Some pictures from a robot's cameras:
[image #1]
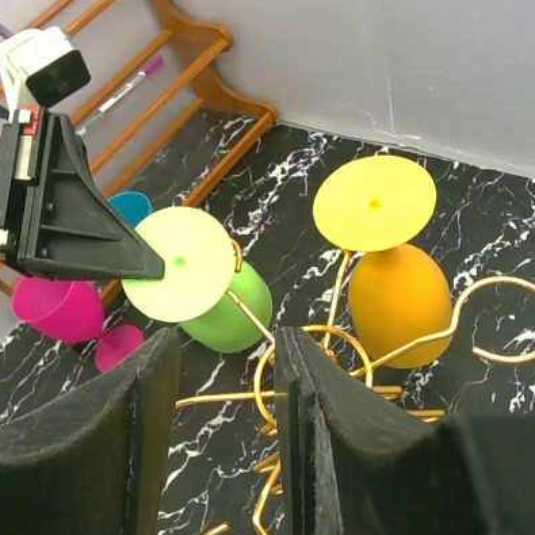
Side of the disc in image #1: right.
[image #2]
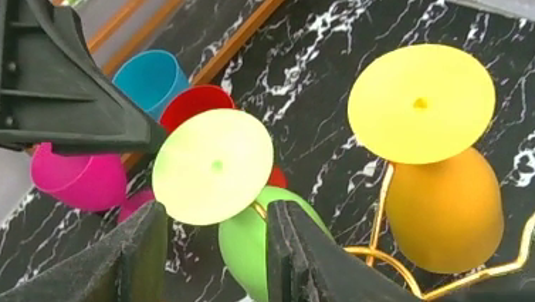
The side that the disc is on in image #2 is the right.
